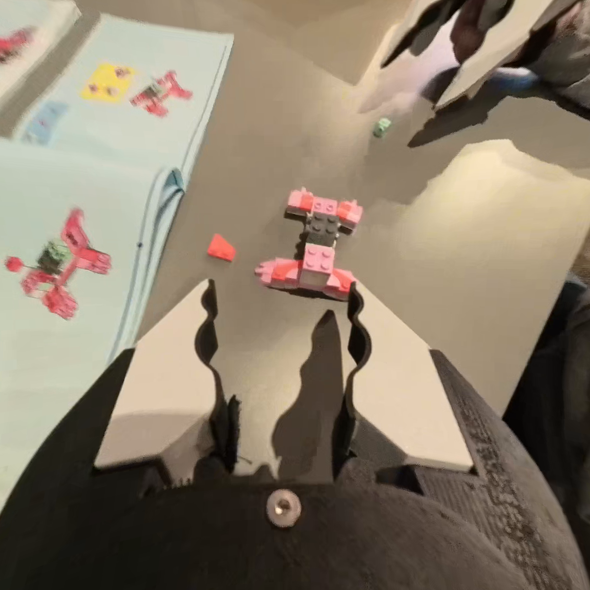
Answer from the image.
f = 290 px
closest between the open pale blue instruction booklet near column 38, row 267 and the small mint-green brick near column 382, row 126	the open pale blue instruction booklet
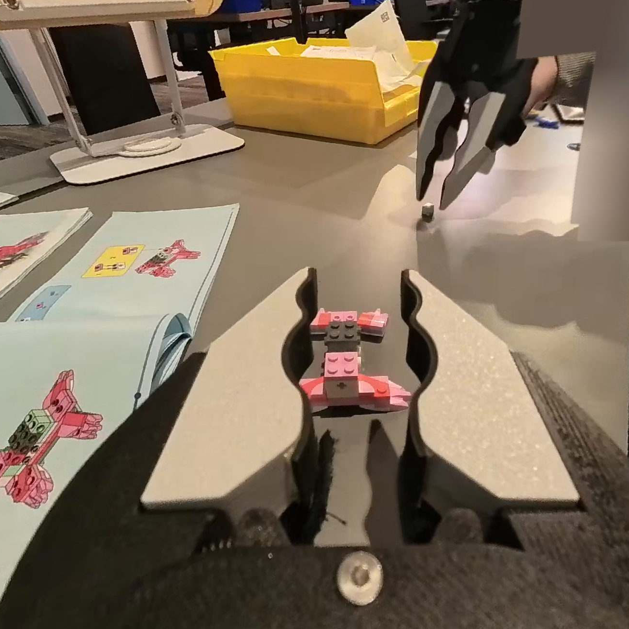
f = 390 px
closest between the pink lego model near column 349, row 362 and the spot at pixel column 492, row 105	the pink lego model near column 349, row 362
